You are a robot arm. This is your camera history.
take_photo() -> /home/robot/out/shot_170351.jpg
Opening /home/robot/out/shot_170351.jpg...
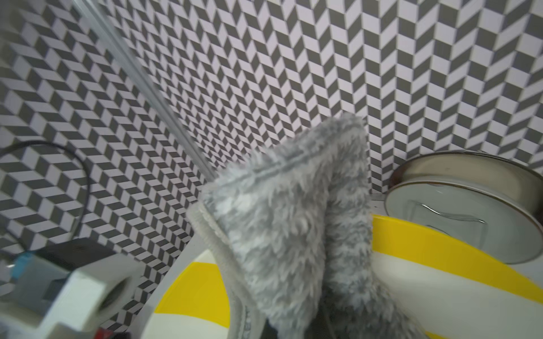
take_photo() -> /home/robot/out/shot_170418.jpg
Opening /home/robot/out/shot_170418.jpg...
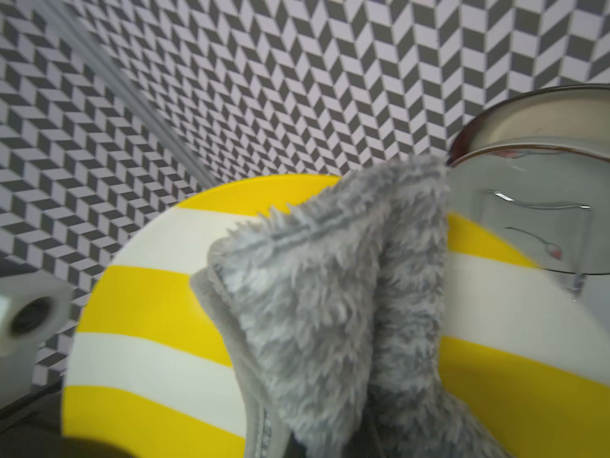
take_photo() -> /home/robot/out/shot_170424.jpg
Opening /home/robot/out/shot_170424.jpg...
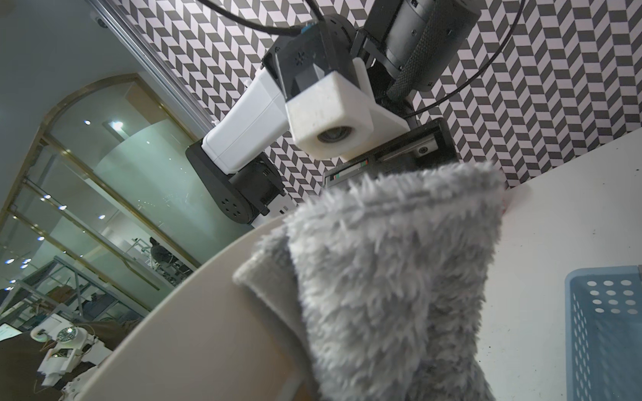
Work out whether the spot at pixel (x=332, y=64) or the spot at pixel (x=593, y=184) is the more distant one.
the spot at pixel (x=593, y=184)
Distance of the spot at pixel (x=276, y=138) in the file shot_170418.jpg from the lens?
19.3in
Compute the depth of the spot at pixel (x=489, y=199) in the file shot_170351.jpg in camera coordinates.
8.2in
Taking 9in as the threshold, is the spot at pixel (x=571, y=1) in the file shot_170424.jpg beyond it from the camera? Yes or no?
yes
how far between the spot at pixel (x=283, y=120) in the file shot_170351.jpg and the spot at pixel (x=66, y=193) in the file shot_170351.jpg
18.5in
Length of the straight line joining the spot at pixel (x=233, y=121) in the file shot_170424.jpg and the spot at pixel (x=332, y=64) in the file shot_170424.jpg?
10.6in
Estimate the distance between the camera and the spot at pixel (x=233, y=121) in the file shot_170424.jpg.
13.8in
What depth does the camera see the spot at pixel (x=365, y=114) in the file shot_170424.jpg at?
4.6in
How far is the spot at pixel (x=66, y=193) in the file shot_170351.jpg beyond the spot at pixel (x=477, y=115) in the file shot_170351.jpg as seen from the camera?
3.1in
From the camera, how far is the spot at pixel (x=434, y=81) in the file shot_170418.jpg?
12.6in
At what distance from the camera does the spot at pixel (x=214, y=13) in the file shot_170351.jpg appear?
13.1in
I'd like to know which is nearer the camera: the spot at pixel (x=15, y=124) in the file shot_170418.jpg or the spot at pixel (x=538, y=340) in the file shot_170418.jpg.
the spot at pixel (x=538, y=340) in the file shot_170418.jpg
